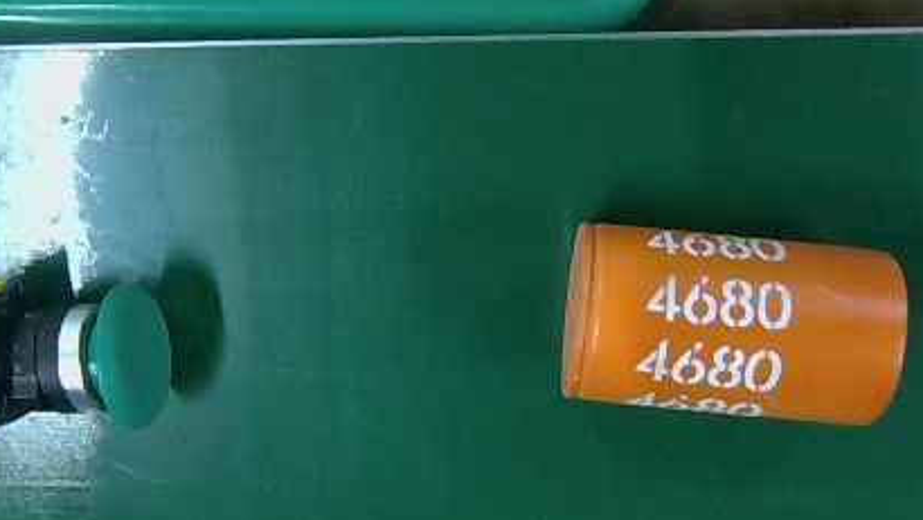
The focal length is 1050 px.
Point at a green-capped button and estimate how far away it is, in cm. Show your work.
Position in the image: (129, 350)
Endpoints: (128, 287), (128, 426)
Span in pixels = 426 − 287 = 139 px
Real span ≈ 3.7 cm
Depth = focal length × real span / span in pixels = 1050 × 3.7 / 139 = 27.9 cm
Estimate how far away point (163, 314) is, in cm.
28.9
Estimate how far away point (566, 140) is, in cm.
27.9
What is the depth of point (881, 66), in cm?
27.5
